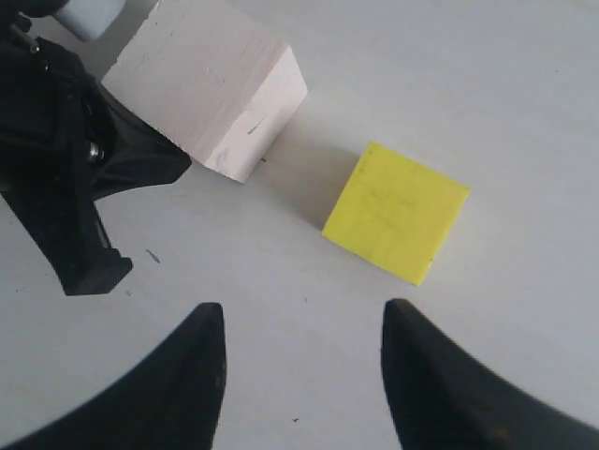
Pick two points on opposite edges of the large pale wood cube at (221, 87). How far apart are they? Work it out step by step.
Real size ≈ 10.4 cm
Edge pixels: (140, 28), (280, 130)
Size in pixels = √((280 - 140)² + (130 - 28)²) = 173 px
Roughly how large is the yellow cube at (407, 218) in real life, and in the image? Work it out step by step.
Real size ≈ 5.9 cm
Edge pixels: (345, 186), (444, 237)
Size in pixels = √((444 - 345)² + (237 - 186)²) = 111 px
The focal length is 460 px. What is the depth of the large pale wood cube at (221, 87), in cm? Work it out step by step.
Depth = focal length · real size / size in pixels = 460 · 10.4 / 173 = 27.7 cm
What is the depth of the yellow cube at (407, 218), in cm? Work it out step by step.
Depth = focal length · real size / size in pixels = 460 · 5.9 / 111 = 24.5 cm
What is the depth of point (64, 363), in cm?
34.6
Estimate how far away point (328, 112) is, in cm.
32.3
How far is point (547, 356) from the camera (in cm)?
28.8
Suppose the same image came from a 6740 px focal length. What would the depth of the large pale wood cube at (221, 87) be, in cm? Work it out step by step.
Depth = focal length · real size / size in pixels = 6740 · 10.4 / 173 = 405.2 cm
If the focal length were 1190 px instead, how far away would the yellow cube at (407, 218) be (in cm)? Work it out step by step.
Depth = focal length · real size / size in pixels = 1190 · 5.9 / 111 = 63.3 cm
